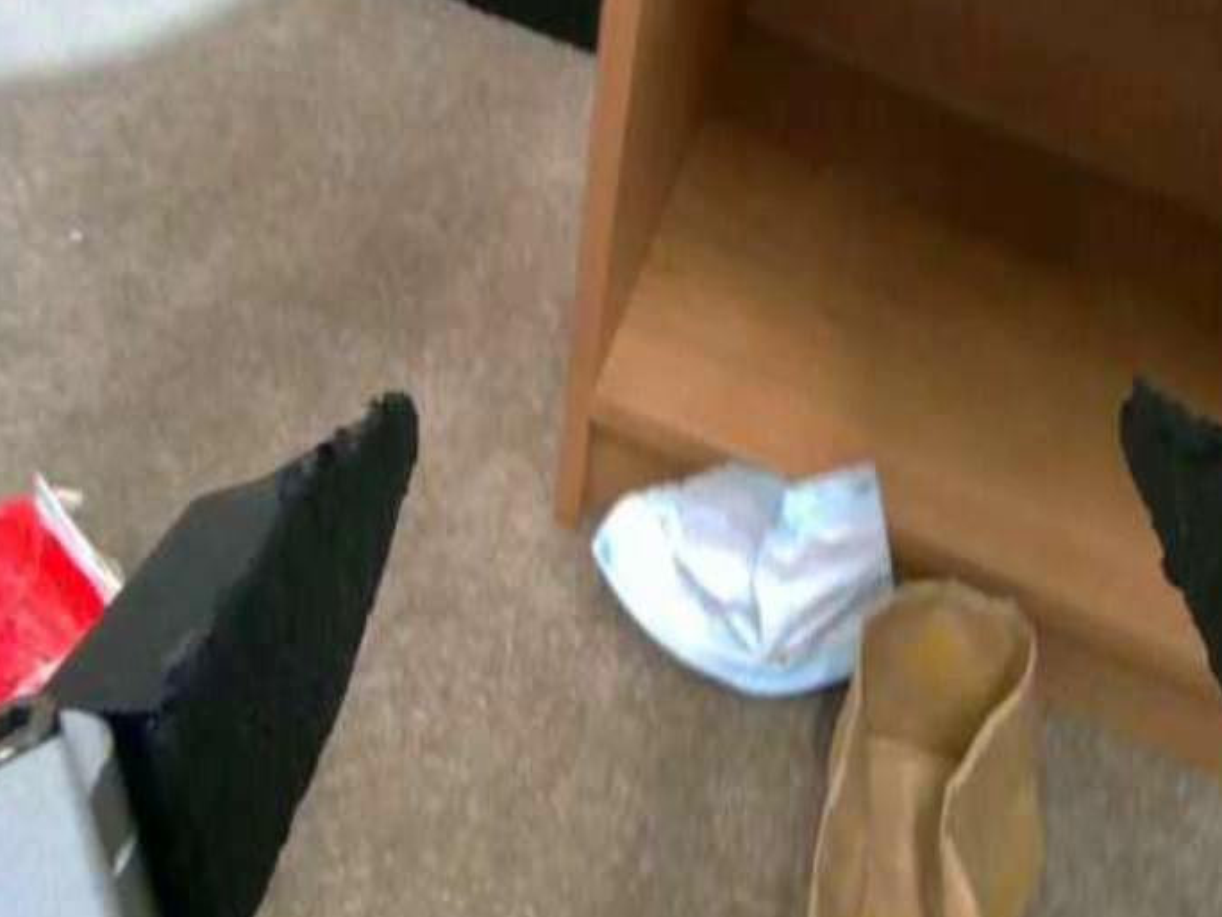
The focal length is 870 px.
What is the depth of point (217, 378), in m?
0.440
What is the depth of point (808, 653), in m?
0.408
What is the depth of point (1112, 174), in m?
0.585
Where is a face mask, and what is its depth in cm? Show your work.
Pixel: (751, 574)
Edges: (604, 581), (892, 581)
Apparent span = 892 - 604 = 288 px
Real span ≈ 12.9 cm
Distance from the camera = focal length · real span / apparent span = 870 · 12.9 / 288 = 39.0 cm
